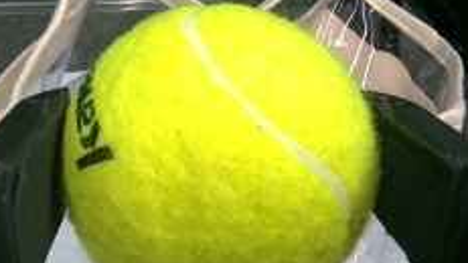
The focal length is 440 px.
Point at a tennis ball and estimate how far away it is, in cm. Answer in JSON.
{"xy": [221, 148], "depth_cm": 7.0}
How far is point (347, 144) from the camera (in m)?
0.076
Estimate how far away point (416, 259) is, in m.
0.079
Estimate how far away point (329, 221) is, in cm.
7.4
